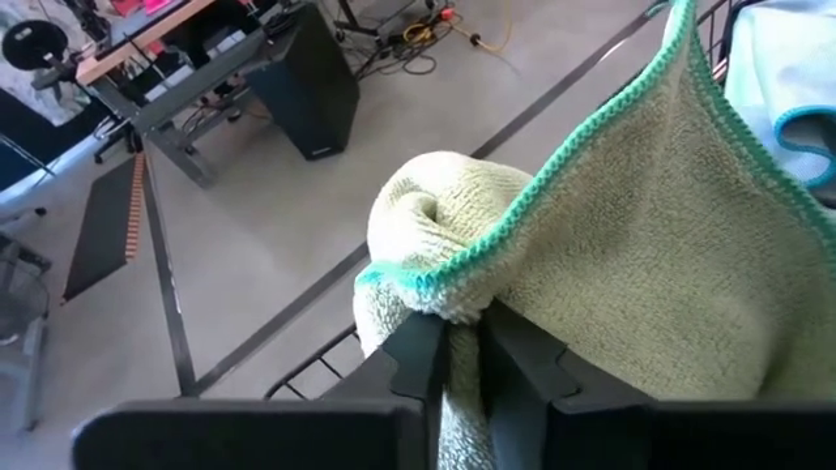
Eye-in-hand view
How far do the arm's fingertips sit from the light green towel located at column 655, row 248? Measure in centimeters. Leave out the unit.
7
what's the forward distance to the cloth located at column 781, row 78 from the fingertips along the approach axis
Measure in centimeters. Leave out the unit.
20
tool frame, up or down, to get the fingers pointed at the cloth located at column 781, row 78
up
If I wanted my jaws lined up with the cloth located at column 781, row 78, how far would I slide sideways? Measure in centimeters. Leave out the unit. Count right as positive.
23
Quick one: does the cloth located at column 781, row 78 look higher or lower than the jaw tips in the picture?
higher
